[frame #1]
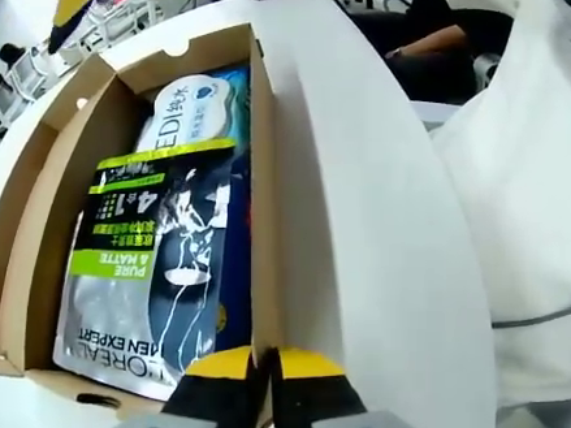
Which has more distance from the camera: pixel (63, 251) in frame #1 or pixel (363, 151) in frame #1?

pixel (363, 151) in frame #1

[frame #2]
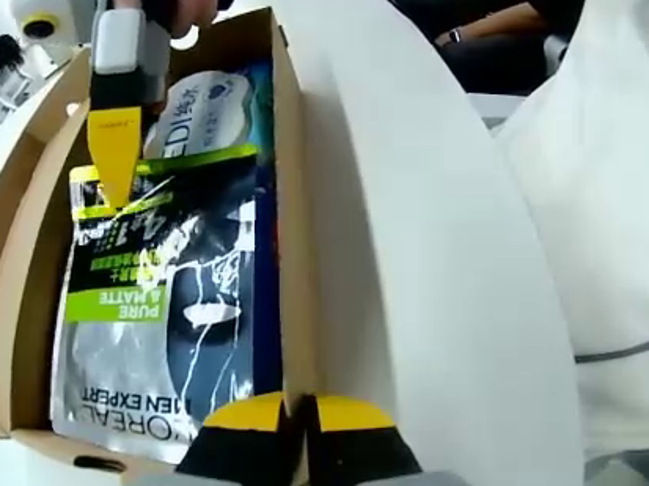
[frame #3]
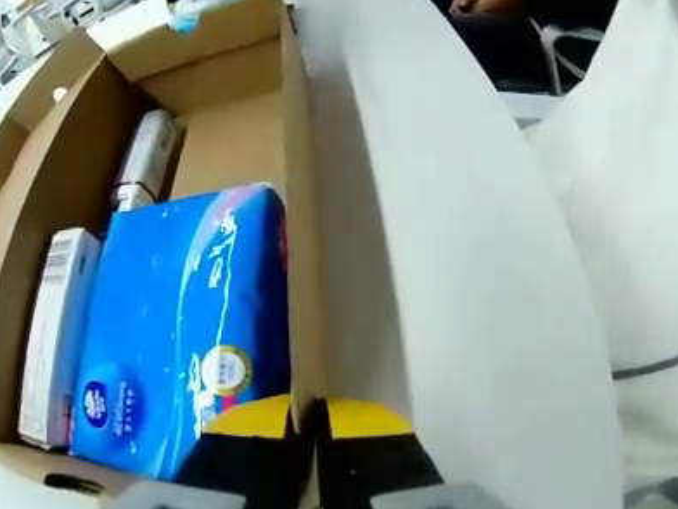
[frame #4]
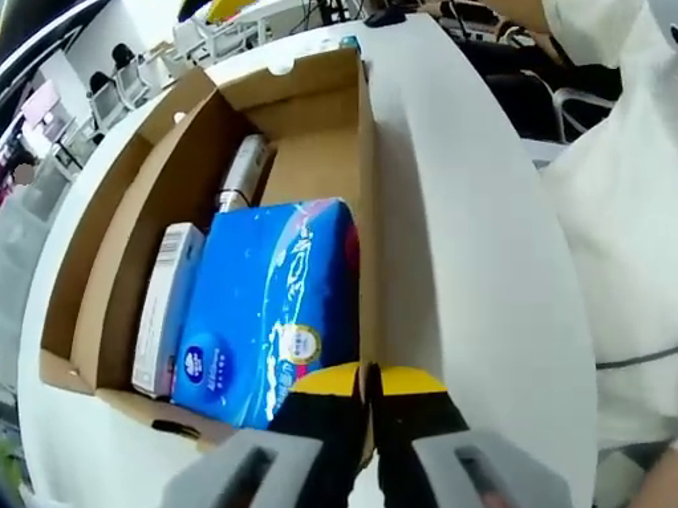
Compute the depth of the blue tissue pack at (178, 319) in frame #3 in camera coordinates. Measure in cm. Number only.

13.4

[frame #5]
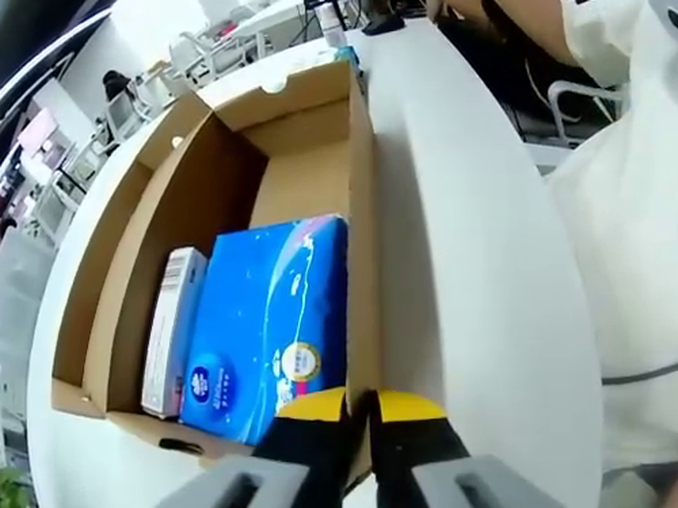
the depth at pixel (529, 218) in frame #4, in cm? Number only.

18.5

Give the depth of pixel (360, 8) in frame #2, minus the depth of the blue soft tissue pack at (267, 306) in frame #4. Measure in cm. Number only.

21.4

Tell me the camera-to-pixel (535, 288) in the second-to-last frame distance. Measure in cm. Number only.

16.0

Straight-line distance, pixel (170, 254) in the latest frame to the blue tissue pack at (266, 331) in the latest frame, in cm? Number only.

11.4

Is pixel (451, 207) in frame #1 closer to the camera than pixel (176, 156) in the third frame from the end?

yep

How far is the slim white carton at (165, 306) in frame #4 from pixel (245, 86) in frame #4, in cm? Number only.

21.9

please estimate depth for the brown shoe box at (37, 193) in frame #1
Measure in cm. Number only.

20.6

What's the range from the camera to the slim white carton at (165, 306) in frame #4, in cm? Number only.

14.9

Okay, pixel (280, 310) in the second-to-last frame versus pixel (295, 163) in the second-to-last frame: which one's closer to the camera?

pixel (280, 310) in the second-to-last frame

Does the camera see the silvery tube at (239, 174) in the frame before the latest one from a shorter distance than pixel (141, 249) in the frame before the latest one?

nope

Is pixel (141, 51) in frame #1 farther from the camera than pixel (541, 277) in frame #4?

yep

